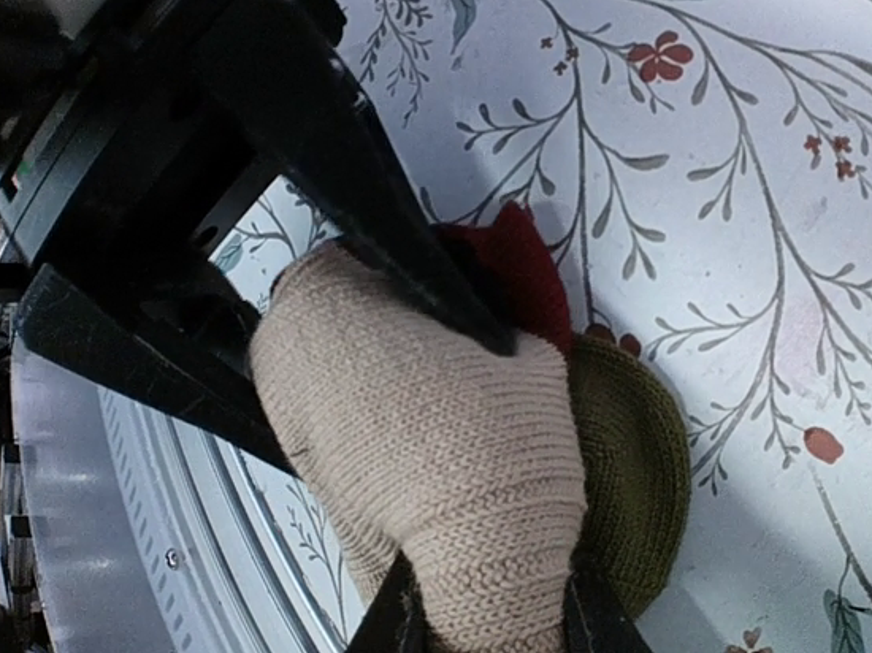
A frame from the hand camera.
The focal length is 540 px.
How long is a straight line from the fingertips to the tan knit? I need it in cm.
3.5
